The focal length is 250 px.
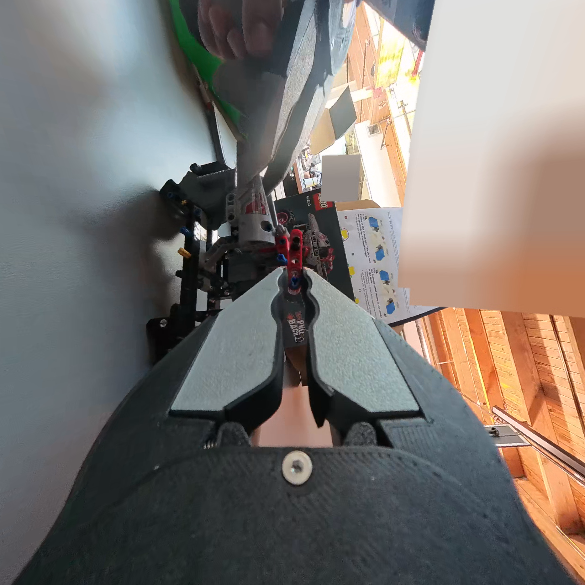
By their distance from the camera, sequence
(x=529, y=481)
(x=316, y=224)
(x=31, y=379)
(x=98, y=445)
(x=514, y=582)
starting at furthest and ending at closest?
(x=529, y=481)
(x=316, y=224)
(x=31, y=379)
(x=98, y=445)
(x=514, y=582)

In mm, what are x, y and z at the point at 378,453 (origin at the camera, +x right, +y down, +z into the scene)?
(18, 33, 52)

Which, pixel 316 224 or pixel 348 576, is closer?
pixel 348 576

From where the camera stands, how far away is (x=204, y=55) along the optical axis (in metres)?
0.302

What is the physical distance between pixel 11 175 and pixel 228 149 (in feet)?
1.011

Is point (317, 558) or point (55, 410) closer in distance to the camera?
point (317, 558)

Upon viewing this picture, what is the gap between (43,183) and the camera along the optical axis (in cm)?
11.9

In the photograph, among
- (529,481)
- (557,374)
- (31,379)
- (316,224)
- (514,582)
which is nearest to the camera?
(514,582)

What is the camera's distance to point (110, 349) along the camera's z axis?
0.436ft

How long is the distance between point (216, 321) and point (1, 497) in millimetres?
89

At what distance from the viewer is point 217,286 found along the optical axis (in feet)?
0.633

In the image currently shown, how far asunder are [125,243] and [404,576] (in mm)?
185

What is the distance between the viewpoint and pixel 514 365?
3.877m

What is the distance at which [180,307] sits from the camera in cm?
15.9

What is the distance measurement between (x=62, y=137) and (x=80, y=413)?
0.138 m

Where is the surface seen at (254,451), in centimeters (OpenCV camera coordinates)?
(-0.8, 3.3, 5.2)

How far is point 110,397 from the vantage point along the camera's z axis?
0.127 meters

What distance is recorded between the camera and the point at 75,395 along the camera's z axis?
0.369 feet

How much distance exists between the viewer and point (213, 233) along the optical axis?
0.277 metres

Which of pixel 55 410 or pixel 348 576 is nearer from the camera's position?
pixel 348 576

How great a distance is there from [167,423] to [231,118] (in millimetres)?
494

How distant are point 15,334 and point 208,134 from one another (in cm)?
31.0

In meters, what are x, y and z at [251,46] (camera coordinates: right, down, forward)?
(-0.026, -0.154, 0.160)
